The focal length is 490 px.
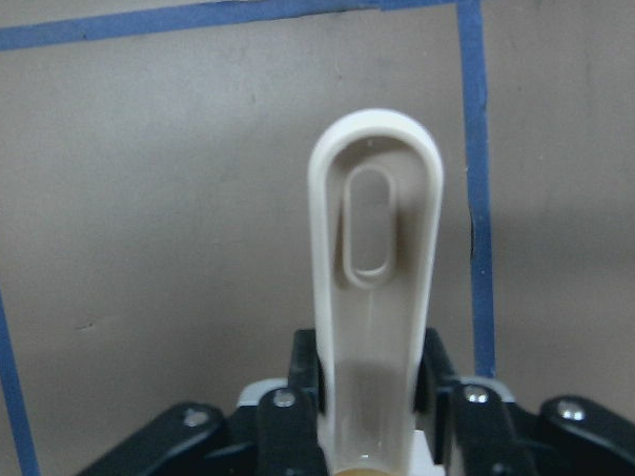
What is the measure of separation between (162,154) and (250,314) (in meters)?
0.09

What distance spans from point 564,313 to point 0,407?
0.934 ft

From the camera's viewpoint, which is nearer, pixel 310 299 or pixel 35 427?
pixel 310 299

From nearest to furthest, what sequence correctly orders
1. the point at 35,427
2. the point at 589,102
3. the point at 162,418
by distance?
the point at 162,418
the point at 589,102
the point at 35,427

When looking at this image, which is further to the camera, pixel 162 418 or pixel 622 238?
pixel 622 238

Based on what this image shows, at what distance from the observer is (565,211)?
0.22m

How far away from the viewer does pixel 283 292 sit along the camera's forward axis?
236 millimetres

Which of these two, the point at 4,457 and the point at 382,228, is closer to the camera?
the point at 382,228

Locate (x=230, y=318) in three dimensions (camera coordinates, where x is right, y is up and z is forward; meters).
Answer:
(-0.042, -0.039, 0.240)

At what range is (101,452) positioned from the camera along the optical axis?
0.845ft

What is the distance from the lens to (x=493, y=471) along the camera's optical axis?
0.08m

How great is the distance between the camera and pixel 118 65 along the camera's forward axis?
22.3 centimetres

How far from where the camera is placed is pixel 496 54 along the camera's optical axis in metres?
0.21

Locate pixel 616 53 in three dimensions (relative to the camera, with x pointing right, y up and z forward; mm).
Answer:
(130, 80, 207)

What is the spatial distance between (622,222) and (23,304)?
0.29m

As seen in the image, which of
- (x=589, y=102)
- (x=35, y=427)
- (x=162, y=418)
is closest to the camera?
(x=162, y=418)

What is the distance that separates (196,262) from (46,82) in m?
0.11

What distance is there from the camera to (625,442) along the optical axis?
9.0cm

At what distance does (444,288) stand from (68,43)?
0.672ft

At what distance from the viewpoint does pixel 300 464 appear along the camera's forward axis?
79 millimetres

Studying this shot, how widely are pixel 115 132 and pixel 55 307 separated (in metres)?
0.09

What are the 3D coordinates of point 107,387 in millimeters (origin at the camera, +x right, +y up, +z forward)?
(-105, -75, 251)

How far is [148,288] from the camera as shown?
240 mm
